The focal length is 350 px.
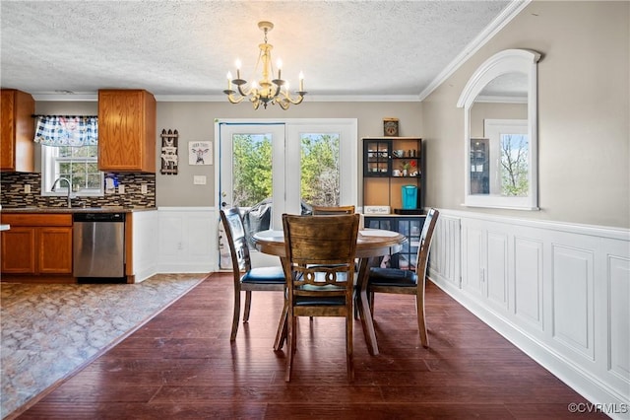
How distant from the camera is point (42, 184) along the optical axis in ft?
15.3

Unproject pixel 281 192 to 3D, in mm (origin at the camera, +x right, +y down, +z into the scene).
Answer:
(-458, -232, 4691)

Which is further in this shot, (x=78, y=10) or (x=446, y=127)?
(x=446, y=127)

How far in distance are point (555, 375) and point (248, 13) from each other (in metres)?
3.09

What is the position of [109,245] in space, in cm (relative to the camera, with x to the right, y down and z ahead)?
(-241, 42, 409)

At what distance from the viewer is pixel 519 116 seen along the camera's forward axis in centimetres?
241

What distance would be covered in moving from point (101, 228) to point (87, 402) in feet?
9.14

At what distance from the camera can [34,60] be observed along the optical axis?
3.52 meters

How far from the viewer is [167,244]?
4734 millimetres

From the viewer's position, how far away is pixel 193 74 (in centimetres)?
388

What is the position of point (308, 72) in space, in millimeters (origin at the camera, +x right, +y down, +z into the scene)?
(-69, -1490, 3777)

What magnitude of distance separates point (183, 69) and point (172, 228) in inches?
82.0

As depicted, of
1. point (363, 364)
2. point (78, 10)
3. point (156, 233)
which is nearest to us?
point (363, 364)

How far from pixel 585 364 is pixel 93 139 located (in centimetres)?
547

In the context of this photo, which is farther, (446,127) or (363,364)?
(446,127)

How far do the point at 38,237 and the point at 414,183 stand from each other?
183 inches

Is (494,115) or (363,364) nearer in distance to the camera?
(363,364)

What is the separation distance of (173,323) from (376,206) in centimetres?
271

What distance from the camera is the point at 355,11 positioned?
100.0 inches

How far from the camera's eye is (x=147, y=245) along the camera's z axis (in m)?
4.47

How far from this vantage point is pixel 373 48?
3.20 m

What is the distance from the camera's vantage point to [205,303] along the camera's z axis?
3.36m

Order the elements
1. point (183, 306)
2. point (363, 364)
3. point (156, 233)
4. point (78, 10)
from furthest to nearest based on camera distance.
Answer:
1. point (156, 233)
2. point (183, 306)
3. point (78, 10)
4. point (363, 364)
